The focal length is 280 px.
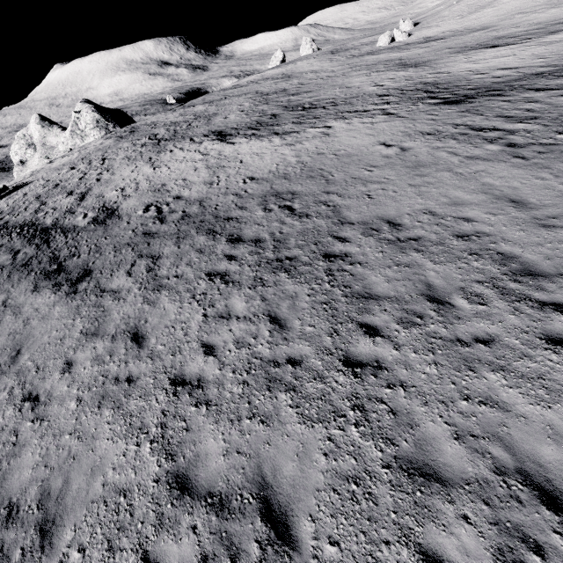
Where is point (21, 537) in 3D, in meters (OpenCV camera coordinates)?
(-4.55, 4.47, 4.92)

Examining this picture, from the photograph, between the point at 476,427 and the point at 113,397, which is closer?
the point at 476,427

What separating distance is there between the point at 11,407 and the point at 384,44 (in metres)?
80.0

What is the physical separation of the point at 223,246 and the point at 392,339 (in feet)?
23.9

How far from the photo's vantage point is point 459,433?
484 centimetres

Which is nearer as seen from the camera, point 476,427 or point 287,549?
point 287,549

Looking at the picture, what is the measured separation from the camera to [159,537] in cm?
455

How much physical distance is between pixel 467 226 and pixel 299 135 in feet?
55.0

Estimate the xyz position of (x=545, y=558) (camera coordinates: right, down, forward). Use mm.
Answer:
(3393, 3551, 3613)

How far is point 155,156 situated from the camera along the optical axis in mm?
26203

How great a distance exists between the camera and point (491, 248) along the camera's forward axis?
8.15 m

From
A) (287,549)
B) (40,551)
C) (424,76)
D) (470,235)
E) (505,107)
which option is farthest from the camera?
(424,76)

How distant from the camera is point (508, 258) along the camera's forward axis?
25.3 feet

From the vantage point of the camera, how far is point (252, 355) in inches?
272

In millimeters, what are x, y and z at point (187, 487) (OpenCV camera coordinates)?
(-1665, 3667, 5004)

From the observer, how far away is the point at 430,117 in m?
18.9

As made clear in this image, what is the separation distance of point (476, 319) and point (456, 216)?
472cm

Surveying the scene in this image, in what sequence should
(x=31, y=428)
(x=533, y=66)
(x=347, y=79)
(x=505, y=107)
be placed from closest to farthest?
(x=31, y=428)
(x=505, y=107)
(x=533, y=66)
(x=347, y=79)

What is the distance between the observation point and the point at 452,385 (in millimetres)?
5453

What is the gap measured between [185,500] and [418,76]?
40729 millimetres

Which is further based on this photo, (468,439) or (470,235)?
(470,235)

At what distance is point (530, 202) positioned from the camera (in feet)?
31.1

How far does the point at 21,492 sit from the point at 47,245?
43.0 feet
